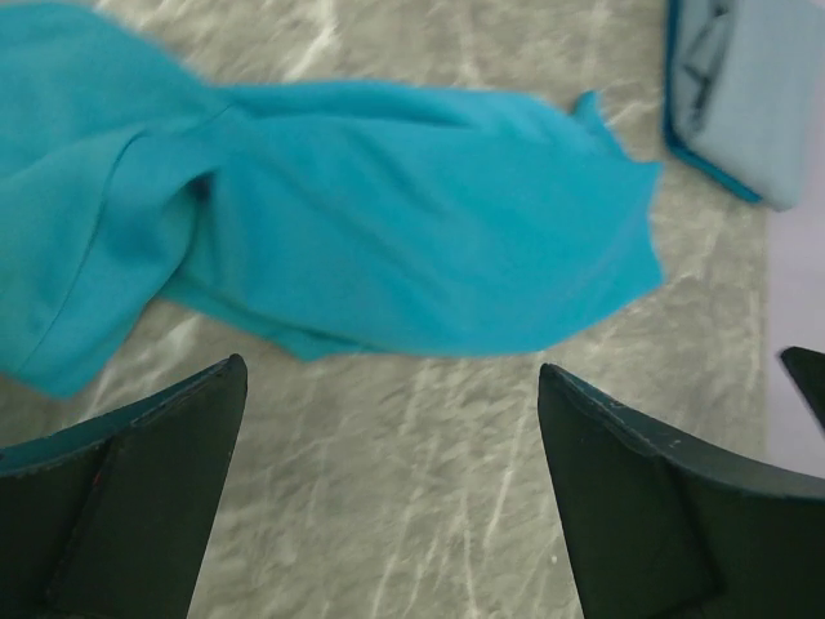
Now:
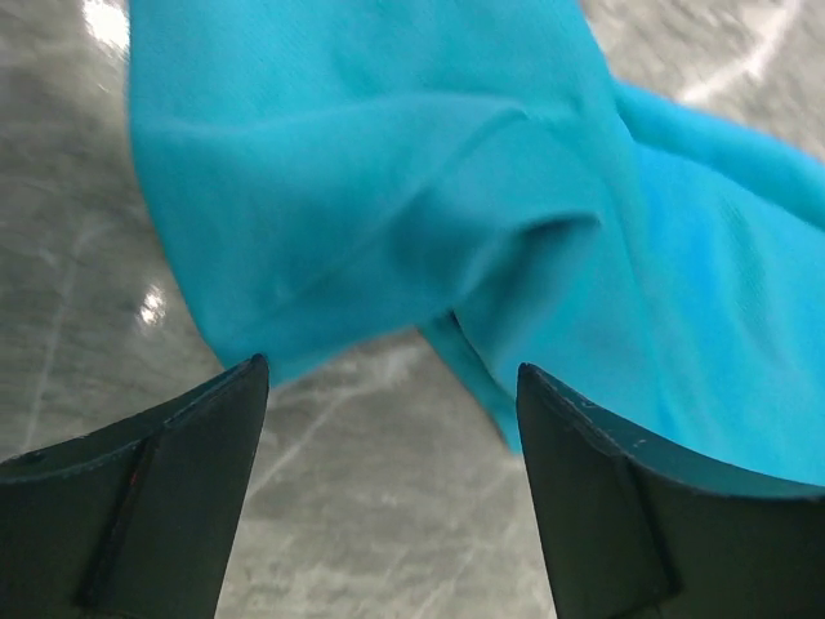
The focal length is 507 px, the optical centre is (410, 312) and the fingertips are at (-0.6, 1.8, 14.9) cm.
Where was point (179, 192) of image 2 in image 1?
out of view
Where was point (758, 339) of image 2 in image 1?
[419, 205]
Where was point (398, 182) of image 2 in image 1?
[83, 207]
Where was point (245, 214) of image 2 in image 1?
out of view
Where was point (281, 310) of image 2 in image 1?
[52, 326]
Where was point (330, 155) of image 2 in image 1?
[29, 206]
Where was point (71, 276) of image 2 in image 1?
out of view
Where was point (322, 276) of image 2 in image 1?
[69, 289]
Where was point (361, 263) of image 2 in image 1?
[89, 268]
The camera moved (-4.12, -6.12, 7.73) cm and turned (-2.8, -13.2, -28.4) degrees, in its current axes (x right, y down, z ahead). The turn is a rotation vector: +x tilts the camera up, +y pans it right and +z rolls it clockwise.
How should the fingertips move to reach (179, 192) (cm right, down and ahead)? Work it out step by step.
In image 1: out of view, so can't triangulate
Depth: about 14.7 cm
Right of the camera = (x - centre x) * depth / focal length = (179 - 410) * 14.7 / 507 = -6.7 cm
Down from the camera = (y - centre y) * depth / focal length = (192 - 312) * 14.7 / 507 = -3.5 cm
Offset = (right, down, depth) - fingertips = (-6.7, -3.5, 14.7) - (-0.6, 1.8, 14.9) = (-6.1, -5.3, -0.2) cm
If I closed now, would that point be between the fingertips? no
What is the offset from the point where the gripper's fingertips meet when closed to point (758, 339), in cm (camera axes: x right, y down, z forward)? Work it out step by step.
In image 1: (419, 205)
Lens distortion: small
With the camera's turn undone = (419, 205) rotated by (2.8, 13.2, 28.4) degrees = (594, 222)
Parallax in x = 594 - 758 = -164 px
Pixels from centre = 594 - 410 = 184 px
Depth = (focal length * move right - pixels from centre * move ahead) / parallax = (507 * (-4.12) - 184 * 7.73) / (-164) = (-2088.84 - 1422.32) / (-164) = -3511.16 / (-164) = 21.4 cm
Right of the camera: about 14.9 cm
Down from the camera: about 1.2 cm
Offset = (right, down, depth) - fingertips = (14.9, 1.2, 21.4) - (-0.6, 1.8, 14.9) = (15.5, -0.6, 6.5) cm
If I closed now, would that point be between the fingertips? no
